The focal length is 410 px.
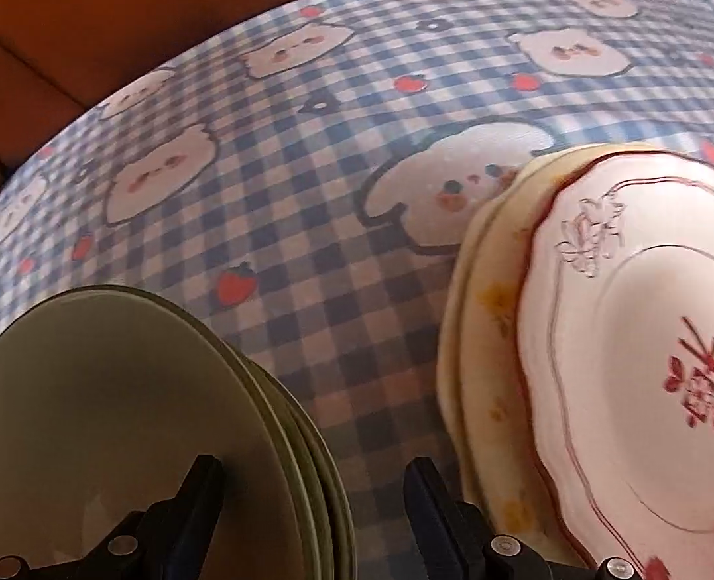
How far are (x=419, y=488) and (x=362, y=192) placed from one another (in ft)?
0.522

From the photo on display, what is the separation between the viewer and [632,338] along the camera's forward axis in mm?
125

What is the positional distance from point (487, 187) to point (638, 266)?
89 millimetres

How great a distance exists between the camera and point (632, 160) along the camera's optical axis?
0.437 ft

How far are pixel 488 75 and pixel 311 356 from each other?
0.742 ft

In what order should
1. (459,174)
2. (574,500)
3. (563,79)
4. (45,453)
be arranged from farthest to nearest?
(563,79) → (459,174) → (45,453) → (574,500)

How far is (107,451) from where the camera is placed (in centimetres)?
12.0

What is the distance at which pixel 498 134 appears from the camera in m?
0.218

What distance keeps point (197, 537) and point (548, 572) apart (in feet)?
0.258

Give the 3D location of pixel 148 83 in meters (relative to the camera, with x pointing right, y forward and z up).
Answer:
(-0.213, 0.363, 0.237)

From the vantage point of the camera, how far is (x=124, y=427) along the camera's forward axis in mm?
120

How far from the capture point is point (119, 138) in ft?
1.043

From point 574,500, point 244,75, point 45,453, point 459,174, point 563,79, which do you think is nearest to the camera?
point 574,500

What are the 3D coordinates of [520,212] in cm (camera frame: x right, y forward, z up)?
(6.0, 14.0, 3.0)

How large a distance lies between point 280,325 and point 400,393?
65 millimetres

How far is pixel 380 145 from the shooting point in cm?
23.0

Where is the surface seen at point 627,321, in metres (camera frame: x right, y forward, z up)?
(0.101, 0.128, -0.007)

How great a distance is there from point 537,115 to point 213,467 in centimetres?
25.2

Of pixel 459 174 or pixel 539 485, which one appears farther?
pixel 459 174

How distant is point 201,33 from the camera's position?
0.367m

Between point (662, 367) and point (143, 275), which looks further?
point (143, 275)

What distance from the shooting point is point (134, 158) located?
29.0cm

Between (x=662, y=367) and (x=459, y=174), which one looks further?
(x=459, y=174)
